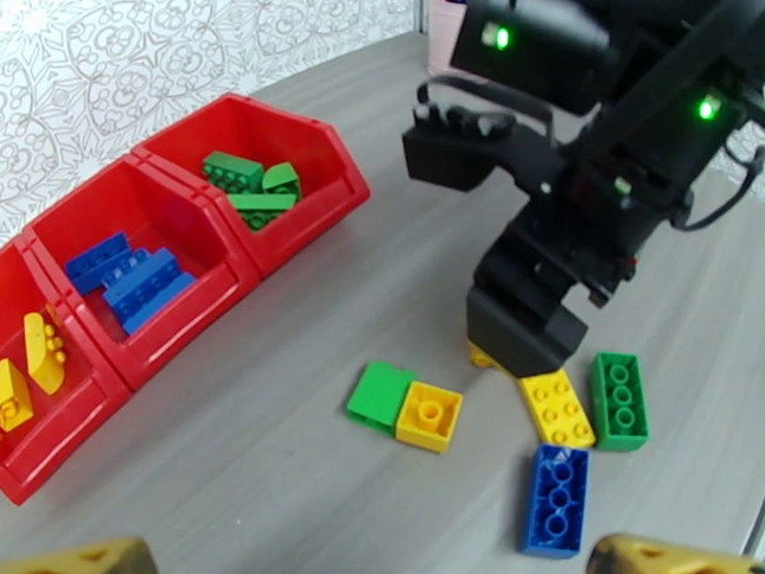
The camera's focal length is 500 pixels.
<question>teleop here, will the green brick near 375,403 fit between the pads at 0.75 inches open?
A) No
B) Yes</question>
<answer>A</answer>
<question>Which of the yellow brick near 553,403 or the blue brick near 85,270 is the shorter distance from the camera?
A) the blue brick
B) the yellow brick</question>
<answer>B</answer>
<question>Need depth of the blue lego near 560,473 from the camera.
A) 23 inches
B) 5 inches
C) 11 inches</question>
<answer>C</answer>
